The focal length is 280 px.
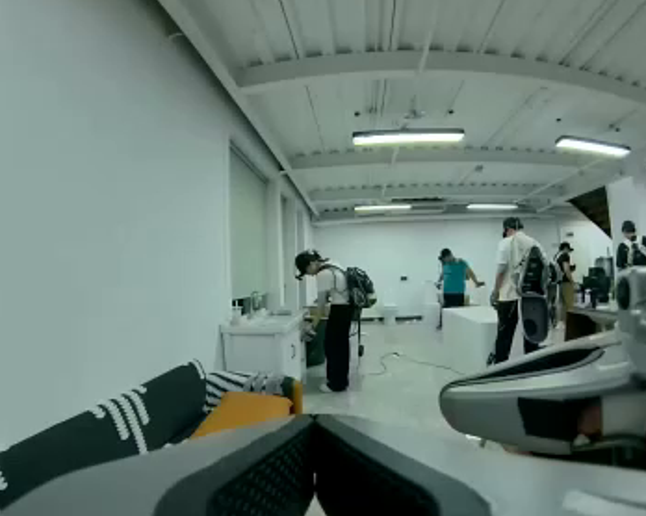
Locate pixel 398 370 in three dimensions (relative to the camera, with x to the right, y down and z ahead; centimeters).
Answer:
(87.1, 128.7, 299.0)

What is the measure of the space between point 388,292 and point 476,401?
174.94 inches

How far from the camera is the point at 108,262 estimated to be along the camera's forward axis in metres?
1.033

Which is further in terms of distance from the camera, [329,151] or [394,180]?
[394,180]

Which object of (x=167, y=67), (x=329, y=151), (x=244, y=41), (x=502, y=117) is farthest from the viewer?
(x=329, y=151)

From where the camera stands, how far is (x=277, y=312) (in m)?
2.758

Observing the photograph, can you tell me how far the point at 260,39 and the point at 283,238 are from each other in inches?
110.85

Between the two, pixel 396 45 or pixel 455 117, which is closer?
pixel 396 45

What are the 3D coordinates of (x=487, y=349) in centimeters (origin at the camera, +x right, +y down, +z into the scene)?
(167.6, 90.9, 249.6)

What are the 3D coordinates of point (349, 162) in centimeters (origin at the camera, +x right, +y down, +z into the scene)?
(36.1, -130.0, 371.2)

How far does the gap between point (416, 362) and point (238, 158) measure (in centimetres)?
316.3

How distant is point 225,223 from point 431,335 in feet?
11.281

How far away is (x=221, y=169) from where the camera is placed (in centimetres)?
218.0

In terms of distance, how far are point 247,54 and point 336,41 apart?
68.7 centimetres

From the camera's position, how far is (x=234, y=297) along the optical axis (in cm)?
262.2

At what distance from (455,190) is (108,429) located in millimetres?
4979

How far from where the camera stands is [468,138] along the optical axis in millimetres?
3267

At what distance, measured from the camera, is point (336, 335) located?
2.519 m

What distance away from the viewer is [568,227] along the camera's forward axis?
4.100m

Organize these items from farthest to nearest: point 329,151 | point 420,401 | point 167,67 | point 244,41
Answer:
point 329,151 → point 420,401 → point 244,41 → point 167,67

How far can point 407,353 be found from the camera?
360.0cm

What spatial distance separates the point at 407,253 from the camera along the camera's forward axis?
4.429m

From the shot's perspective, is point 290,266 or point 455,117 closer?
point 455,117
